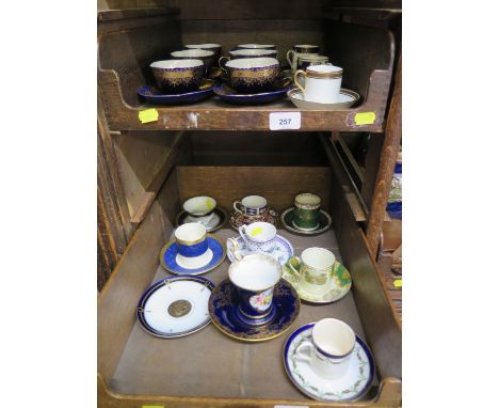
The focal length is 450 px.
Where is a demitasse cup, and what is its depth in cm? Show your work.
Position in the image: (255, 287)
Edge pixels: (255, 254), (255, 324)
Span in the image = 324 − 254 = 70 px
Physical span ≈ 10.1 cm
Depth = focal length × physical span ÷ span in the image = 450 × 10.1 ÷ 70 = 64.9 cm
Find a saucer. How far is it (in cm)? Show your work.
Position in the image: (328, 386)
Edge pixels: (283, 358), (371, 382)
Span in the image = √((371 − 283)² + (382 − 358)²) = 91 px
Physical span ≈ 11.9 cm
Depth = focal length × physical span ÷ span in the image = 450 × 11.9 ÷ 91 = 58.8 cm
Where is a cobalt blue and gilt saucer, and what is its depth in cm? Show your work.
Position in the image: (246, 331)
Edge pixels: (210, 313), (299, 312)
Span in the image = √((299 − 210)² + (313 − 312)²) = 89 px
Physical span ≈ 13.0 cm
Depth = focal length × physical span ÷ span in the image = 450 × 13.0 ÷ 89 = 65.7 cm
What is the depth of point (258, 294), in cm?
62.4
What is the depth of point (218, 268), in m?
0.779
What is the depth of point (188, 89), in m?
0.647
